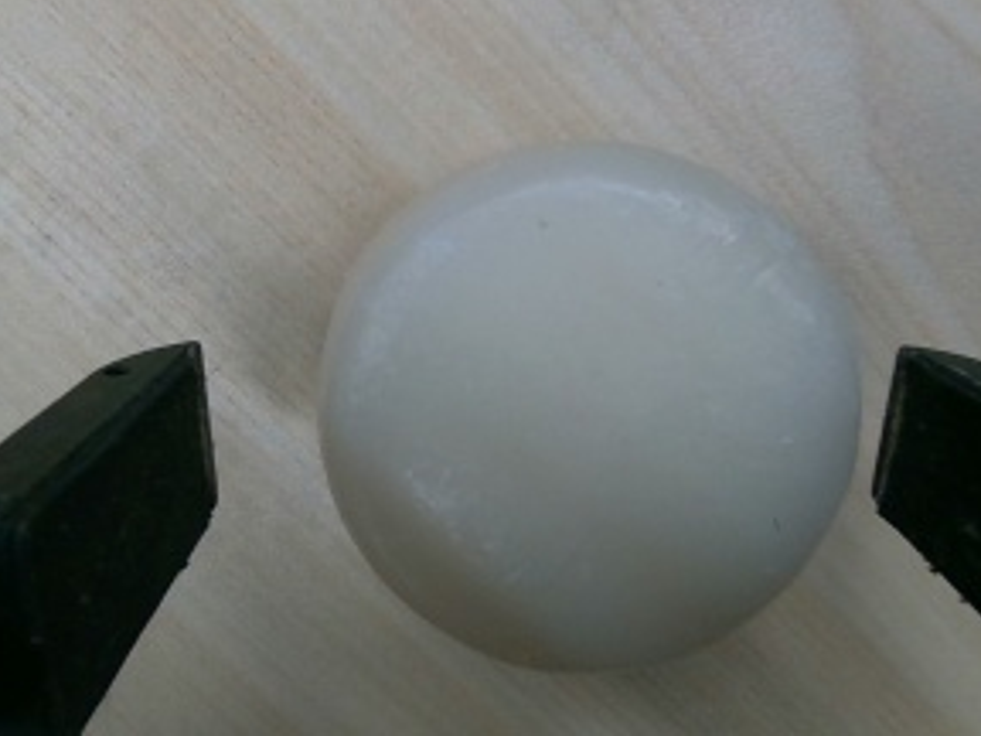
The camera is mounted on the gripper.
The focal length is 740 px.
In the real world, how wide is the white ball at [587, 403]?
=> 62 mm
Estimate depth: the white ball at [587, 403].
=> 81 mm
